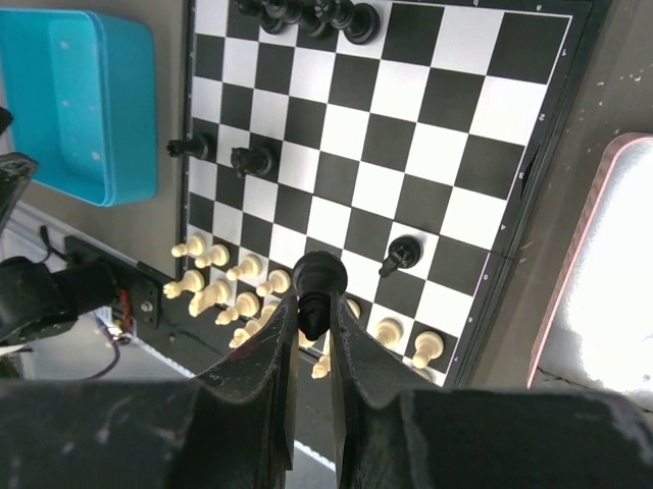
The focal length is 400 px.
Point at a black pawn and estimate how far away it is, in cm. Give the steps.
Pixel: (404, 250)
Edges: (393, 240), (403, 268)
Span in the image = √((403 − 393)² + (268 − 240)²) = 30 px
Actual span ≈ 2.3 cm
Depth = focal length × actual span / span in the image = 400 × 2.3 / 30 = 30.7 cm
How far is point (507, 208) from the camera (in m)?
0.26
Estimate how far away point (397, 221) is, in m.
0.30
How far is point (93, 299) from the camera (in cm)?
49.7
